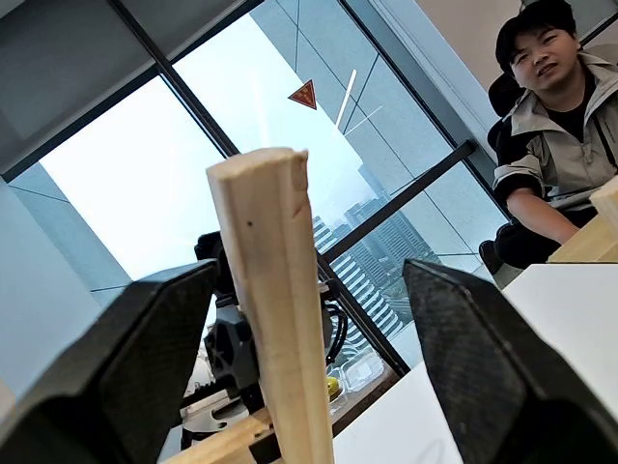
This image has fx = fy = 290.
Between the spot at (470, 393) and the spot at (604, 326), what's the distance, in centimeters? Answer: 46.4 centimeters.
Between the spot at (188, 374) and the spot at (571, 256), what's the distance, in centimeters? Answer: 70.9 centimeters.
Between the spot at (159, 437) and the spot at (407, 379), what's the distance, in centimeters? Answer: 56.6 centimeters.
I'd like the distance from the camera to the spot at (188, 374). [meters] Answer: 0.079 meters.
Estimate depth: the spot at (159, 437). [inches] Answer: 2.7 inches.
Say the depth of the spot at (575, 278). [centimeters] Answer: 48.1 centimeters.
